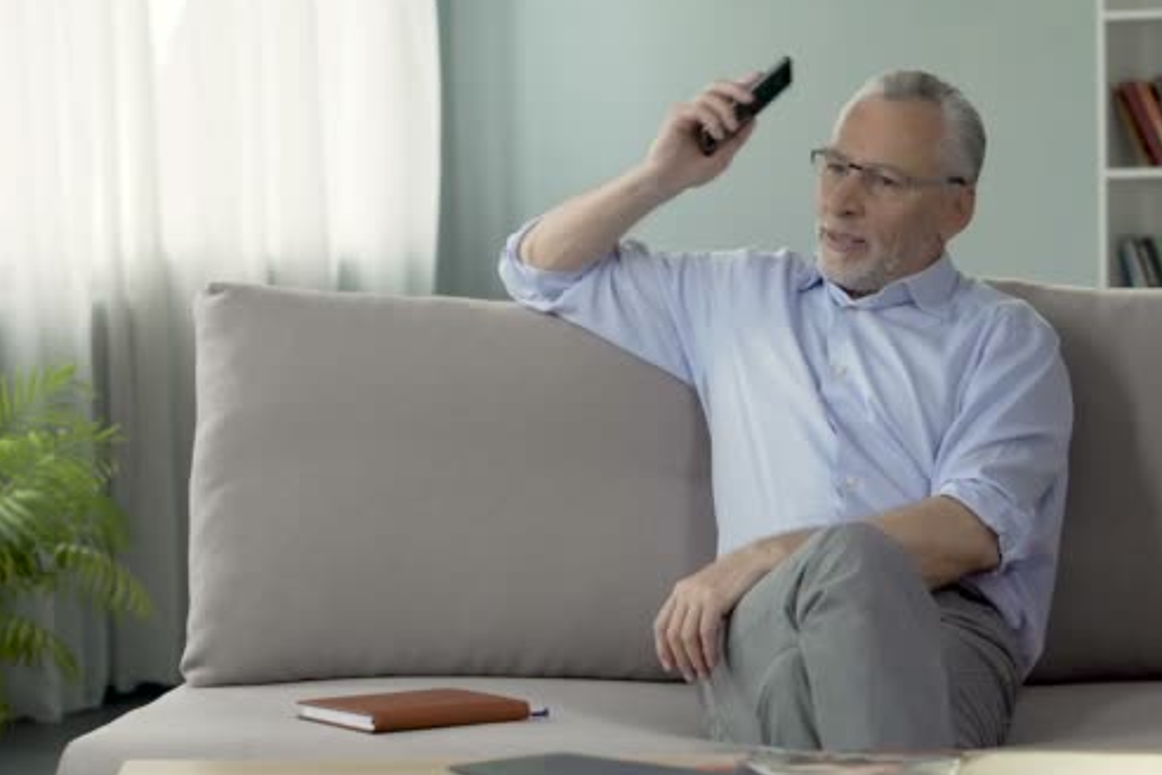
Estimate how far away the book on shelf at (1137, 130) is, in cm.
489.5
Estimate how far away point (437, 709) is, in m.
2.15
